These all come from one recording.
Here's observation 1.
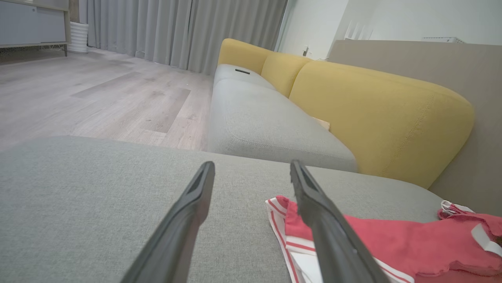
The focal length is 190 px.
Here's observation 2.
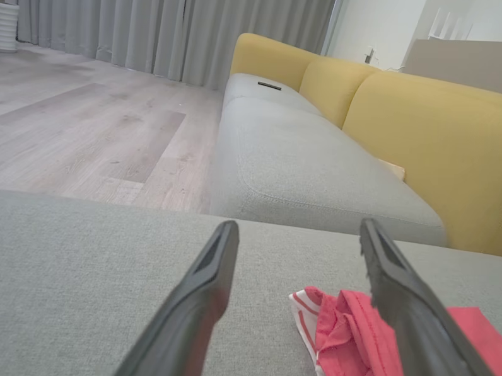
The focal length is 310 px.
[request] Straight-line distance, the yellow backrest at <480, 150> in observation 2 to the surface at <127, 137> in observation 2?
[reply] 152.1 cm
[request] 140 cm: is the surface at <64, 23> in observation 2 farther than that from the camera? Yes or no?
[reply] yes
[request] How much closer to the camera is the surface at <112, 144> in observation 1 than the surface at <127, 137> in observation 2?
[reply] 128.4 cm
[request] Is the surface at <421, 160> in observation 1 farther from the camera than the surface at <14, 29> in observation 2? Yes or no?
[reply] no
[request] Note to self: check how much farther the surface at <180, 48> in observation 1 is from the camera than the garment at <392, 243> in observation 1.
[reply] 294.1 cm
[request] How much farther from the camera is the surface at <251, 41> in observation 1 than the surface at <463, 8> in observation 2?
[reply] 173.3 cm
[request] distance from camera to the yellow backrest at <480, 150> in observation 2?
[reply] 71.2 cm
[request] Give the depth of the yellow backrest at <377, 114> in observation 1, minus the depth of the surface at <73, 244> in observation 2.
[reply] 44.7 cm
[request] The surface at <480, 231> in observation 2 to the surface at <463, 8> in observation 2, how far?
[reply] 158.4 cm
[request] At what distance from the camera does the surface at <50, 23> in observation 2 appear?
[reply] 330.8 cm
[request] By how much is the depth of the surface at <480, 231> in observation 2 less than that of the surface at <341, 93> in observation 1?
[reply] 32.7 cm
